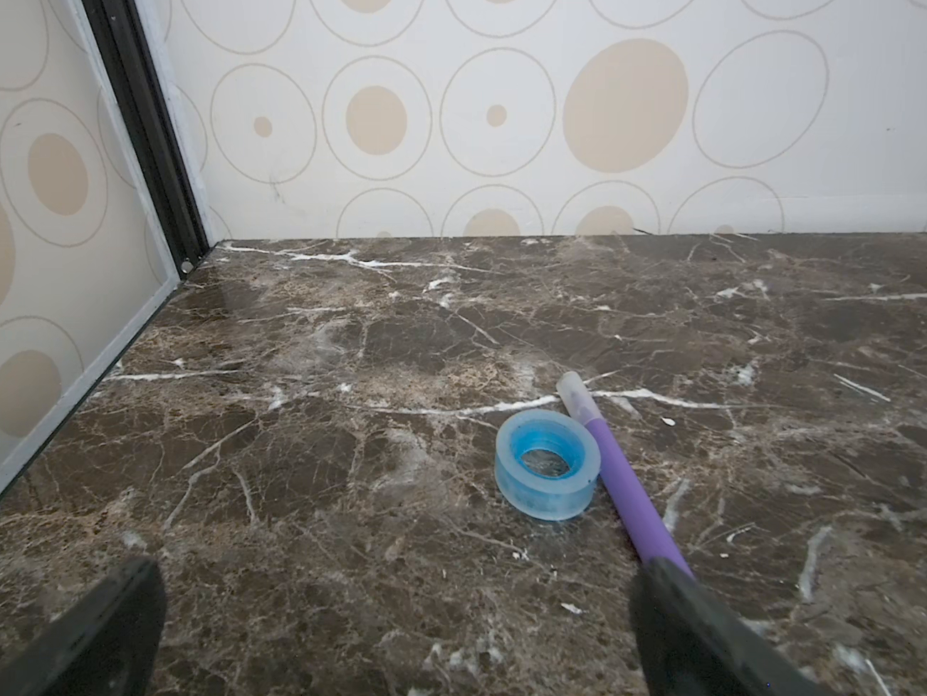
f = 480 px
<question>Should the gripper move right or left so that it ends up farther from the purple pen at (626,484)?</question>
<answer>left</answer>
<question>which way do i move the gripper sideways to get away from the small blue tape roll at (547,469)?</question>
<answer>left</answer>
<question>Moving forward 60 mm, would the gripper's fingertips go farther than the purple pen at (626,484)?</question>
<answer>no</answer>
